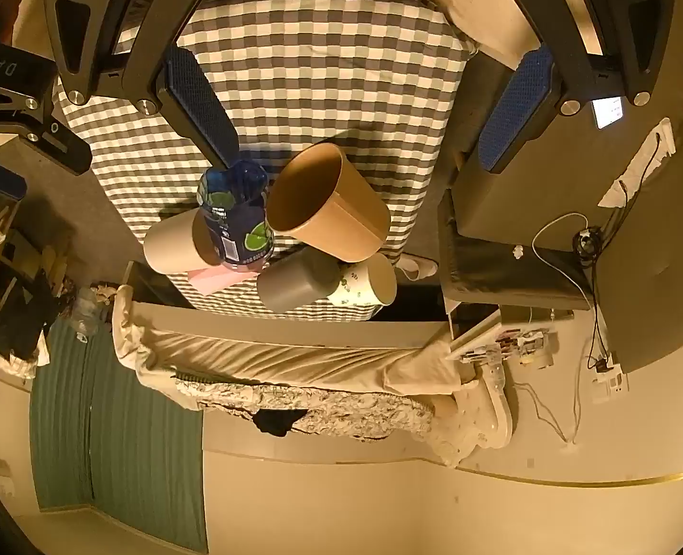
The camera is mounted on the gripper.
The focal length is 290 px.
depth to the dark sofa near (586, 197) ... 51.5 centimetres.
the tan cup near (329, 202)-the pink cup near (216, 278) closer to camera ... The tan cup.
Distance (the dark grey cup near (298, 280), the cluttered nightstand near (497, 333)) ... 83.8 centimetres.
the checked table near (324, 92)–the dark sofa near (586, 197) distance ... 69.7 centimetres.
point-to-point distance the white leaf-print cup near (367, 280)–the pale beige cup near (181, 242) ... 22.4 centimetres.
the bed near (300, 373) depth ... 129.4 centimetres.
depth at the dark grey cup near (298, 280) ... 35.7 centimetres.
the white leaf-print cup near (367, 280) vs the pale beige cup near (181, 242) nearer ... The pale beige cup.
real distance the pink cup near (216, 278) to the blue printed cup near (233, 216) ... 14.5 centimetres.
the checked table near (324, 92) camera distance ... 19.4 centimetres.
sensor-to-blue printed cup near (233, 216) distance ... 23.7 centimetres.
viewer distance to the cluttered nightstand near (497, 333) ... 91.5 centimetres.
